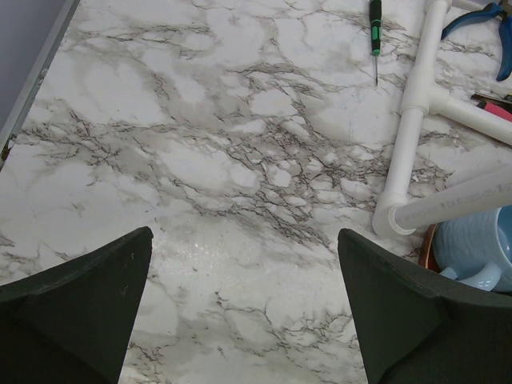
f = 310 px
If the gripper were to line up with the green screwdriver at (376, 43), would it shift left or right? right
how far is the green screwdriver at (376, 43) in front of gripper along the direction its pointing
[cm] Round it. 36 centimetres
